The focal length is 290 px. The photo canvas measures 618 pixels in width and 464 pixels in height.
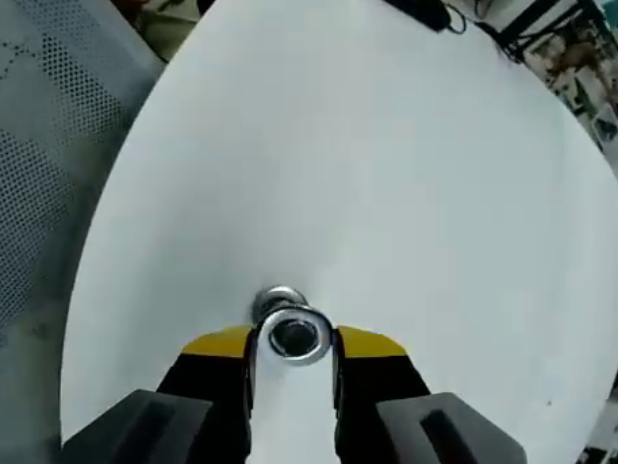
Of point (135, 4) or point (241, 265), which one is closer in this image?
point (241, 265)

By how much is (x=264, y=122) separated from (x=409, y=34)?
20.4 centimetres

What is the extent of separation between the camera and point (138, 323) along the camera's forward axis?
167 mm

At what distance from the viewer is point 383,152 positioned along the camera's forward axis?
22.1 centimetres

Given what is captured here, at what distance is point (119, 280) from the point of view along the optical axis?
167mm

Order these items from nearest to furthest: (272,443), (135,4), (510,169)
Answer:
(272,443)
(510,169)
(135,4)

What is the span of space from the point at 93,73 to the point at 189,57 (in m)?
0.08

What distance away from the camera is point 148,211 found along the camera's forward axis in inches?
6.91

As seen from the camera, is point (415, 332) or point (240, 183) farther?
point (415, 332)

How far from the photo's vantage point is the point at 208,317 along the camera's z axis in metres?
0.18

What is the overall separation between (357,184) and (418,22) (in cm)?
23.4

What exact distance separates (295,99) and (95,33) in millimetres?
165

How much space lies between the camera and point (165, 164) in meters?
0.18

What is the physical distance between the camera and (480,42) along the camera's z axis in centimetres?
28.1

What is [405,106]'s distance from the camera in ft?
0.76

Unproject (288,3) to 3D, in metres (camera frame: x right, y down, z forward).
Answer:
(-0.015, -0.226, 0.217)

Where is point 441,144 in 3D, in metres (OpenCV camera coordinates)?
(0.125, -0.078, 0.237)
